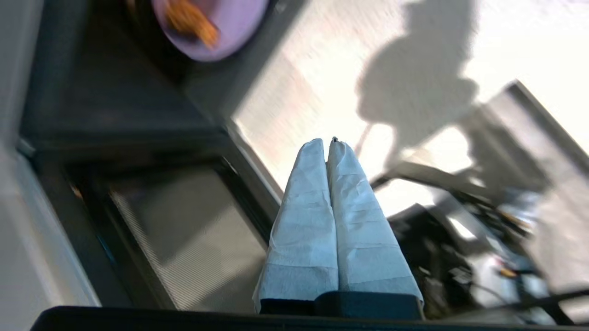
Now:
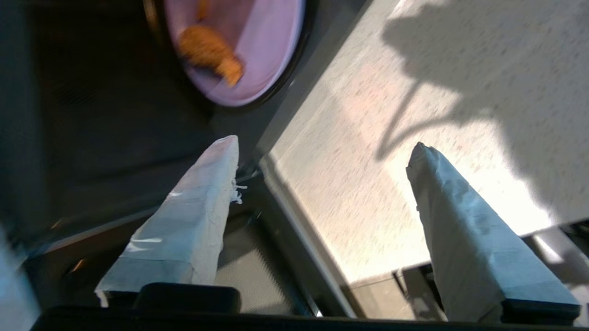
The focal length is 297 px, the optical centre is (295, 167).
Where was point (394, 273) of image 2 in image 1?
hidden
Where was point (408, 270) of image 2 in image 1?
hidden
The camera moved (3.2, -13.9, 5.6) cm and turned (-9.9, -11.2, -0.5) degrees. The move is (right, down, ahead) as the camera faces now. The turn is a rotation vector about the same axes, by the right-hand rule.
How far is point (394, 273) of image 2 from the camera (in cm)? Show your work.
In image 1: hidden, so can't triangulate
Depth by eye ≈ 32.8 cm
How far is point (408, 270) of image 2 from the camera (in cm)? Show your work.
In image 1: hidden, so can't triangulate
Depth by eye ≈ 31.6 cm
